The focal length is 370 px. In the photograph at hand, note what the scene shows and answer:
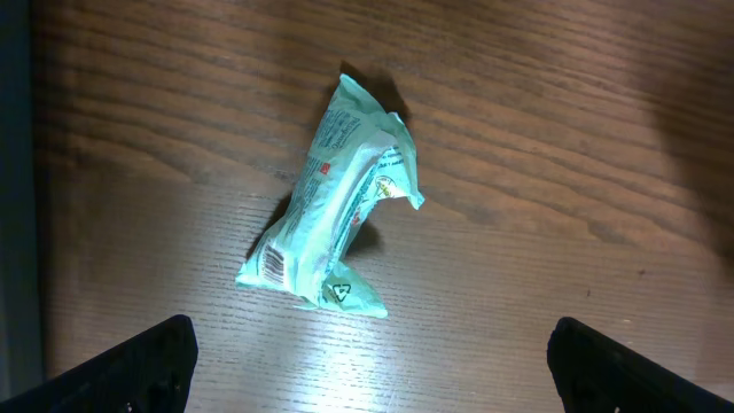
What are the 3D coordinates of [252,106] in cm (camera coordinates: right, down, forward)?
(-6.3, -5.4, 20.0)

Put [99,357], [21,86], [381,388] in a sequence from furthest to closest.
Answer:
[381,388] → [21,86] → [99,357]

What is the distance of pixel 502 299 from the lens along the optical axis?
241 mm

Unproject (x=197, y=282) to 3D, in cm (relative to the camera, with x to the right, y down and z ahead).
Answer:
(-10.2, 4.5, 21.9)

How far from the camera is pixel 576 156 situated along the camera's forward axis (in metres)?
0.223

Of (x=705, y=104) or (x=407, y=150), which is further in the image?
(x=705, y=104)

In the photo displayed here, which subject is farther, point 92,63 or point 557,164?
point 557,164

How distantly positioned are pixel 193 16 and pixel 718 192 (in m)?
0.330

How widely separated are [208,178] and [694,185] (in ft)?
0.979

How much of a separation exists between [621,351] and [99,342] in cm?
26.5

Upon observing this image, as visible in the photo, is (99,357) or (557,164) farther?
(557,164)

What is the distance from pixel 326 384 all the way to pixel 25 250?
18.5cm

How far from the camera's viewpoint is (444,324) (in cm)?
24.1

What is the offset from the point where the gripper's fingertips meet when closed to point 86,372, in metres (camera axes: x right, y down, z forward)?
(-0.050, -0.004, -0.030)

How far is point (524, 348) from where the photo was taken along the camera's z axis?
25.1cm

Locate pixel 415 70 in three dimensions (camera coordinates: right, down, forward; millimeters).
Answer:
(25, -75, 204)

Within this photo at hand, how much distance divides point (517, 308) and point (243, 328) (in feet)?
0.575

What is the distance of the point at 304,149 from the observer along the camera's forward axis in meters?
0.207

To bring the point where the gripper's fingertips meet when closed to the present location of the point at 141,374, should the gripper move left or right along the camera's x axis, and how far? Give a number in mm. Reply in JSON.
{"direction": "left", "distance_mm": 47}

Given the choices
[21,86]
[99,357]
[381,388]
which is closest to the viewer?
[99,357]

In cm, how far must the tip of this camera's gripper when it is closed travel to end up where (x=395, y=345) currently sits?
15.7

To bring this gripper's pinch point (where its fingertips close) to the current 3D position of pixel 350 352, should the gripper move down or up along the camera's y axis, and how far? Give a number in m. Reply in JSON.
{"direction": "down", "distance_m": 0.060}

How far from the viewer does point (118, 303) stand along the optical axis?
218 millimetres

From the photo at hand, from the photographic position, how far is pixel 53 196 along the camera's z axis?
201 mm

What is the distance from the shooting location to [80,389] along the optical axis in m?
0.062

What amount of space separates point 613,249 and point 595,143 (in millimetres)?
71

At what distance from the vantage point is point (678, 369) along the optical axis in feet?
0.876
